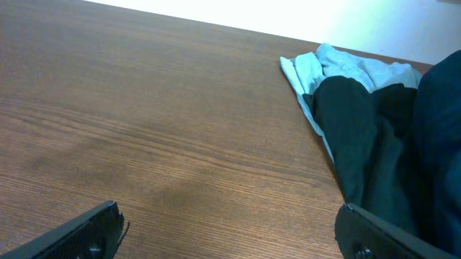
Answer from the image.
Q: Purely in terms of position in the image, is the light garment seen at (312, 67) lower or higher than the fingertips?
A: In the image, the light garment seen at (312, 67) appears higher than the fingertips.
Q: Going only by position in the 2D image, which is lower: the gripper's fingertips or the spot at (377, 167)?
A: The gripper's fingertips are lower in the 2D image.
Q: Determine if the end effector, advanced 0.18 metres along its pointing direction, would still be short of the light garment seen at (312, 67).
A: yes
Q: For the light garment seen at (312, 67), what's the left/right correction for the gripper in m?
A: That's 0.156 metres to the right.
